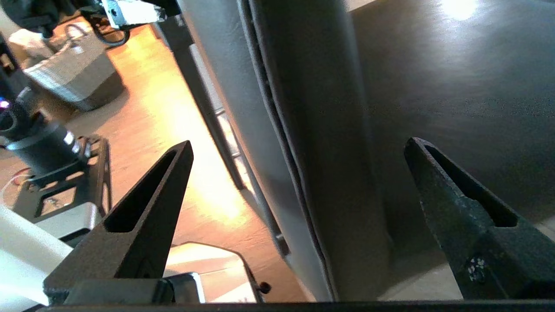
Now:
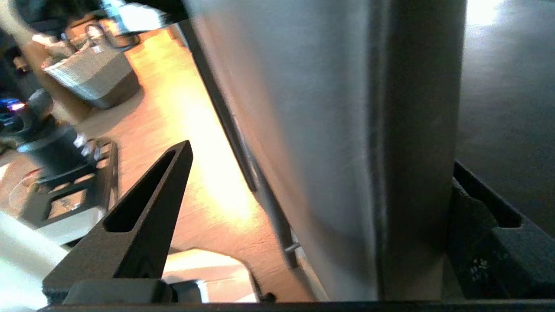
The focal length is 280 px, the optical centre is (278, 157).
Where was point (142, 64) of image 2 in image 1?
[125, 65]
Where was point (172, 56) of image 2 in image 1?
[156, 56]
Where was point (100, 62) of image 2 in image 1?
[82, 63]
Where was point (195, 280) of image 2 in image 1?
[190, 272]
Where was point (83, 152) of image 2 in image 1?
[74, 149]
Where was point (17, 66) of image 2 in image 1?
[4, 64]
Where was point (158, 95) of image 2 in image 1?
[142, 95]
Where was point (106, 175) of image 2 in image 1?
[98, 171]
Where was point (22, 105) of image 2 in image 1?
[8, 102]
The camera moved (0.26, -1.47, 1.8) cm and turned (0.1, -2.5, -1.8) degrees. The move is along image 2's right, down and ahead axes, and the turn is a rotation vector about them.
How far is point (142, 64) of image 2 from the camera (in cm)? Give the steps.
Same point in image 1: (125, 65)
Lens distortion: small
Without the rotation = (125, 65) rotated by (-0.1, 2.5, 1.8) degrees = (143, 63)
Shift in x = 143 - 142 = 1 px, too small to triangulate
Estimated depth ≈ 227.0 cm
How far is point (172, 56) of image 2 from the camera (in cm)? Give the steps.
Same point in image 1: (156, 56)
Lens distortion: small
Without the rotation = (156, 56) rotated by (-0.1, 2.5, 1.8) degrees = (173, 55)
Shift in x = 173 - 172 = 1 px, too small to triangulate
Estimated depth ≈ 223.5 cm
